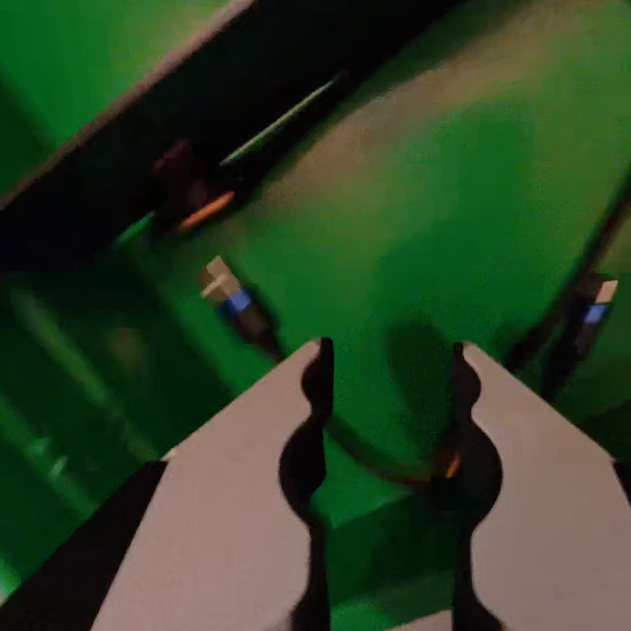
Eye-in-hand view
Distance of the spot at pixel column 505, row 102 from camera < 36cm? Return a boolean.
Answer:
true
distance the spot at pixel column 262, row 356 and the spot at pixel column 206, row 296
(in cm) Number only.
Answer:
2.8
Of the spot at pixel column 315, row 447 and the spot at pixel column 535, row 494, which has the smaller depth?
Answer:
spot at pixel column 535, row 494
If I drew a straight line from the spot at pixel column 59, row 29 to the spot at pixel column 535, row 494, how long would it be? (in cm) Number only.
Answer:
19.5
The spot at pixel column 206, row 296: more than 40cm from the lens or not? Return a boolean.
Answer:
false
